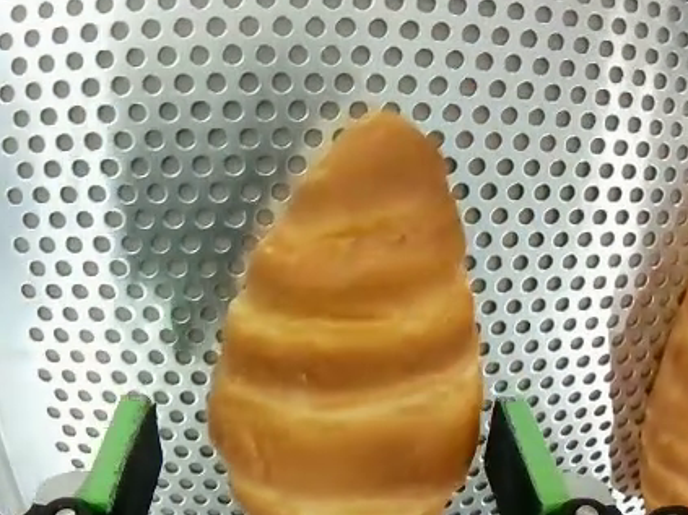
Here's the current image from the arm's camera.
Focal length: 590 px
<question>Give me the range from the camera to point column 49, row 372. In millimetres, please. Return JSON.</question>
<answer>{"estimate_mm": 161}</answer>
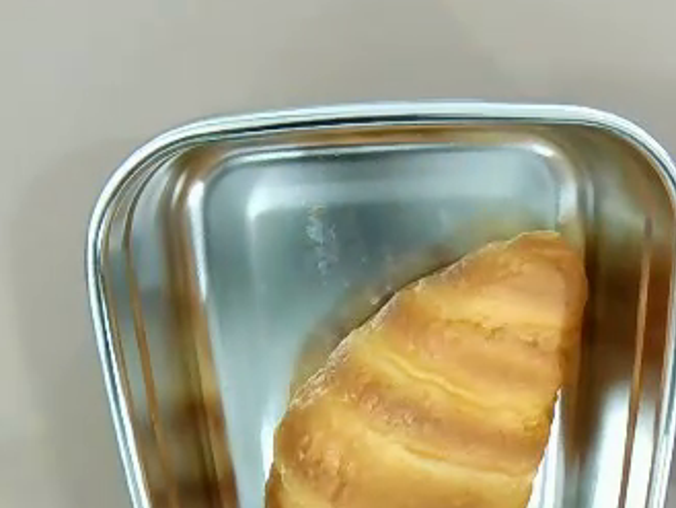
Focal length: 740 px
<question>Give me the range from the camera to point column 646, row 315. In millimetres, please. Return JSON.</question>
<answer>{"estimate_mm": 164}</answer>
